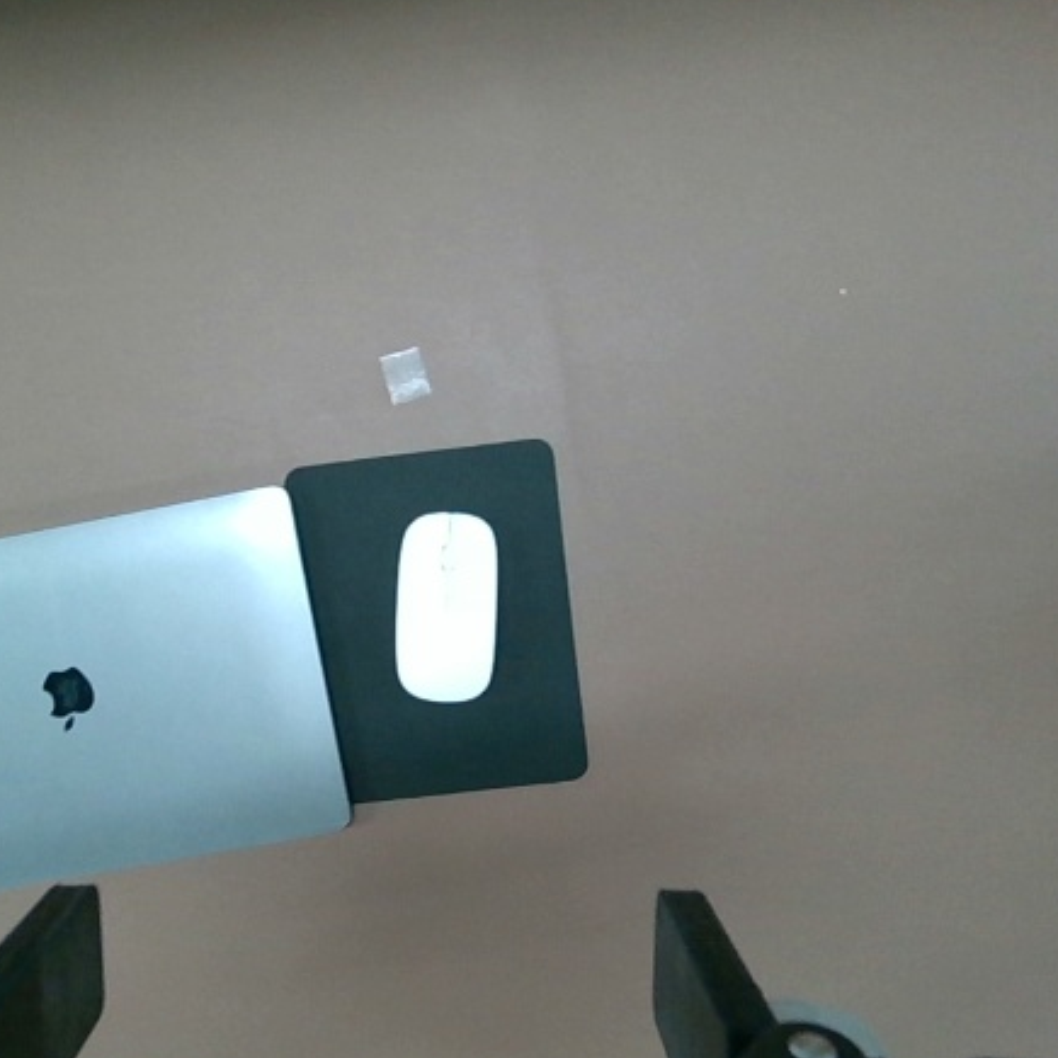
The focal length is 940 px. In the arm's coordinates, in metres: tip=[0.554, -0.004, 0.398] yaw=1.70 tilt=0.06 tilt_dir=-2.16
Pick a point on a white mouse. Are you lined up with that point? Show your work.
White mouse: pixel (445, 607)
Going straight down, the gripper lands at: (452, 627)
Gap right in the image ≈ -0.004 m
Gap up in the image ≈ 0.012 m
Image right, in the arm's axes = (cos(yaw), sin(yaw)) = (cos(1.70), sin(1.70)) = (-0.129, 0.992)
Image up, in the arm's axes = (-sin(yaw), cos(yaw)) = (-0.992, -0.129)
Move = gap right × image right + gap up × image up = -0.004 × (-0.129, 0.992) + 0.012 × (-0.992, -0.129) = (-0.011, -0.006) m
New position = tip + move = (0.554, -0.004) + (-0.011, -0.006) = (0.543, -0.010) m
Length of the move = √((-0.011)² + (-0.006)²) = 0.013 m
Lined up (within 0.02 m)? 0.013 < 0.02, so yes
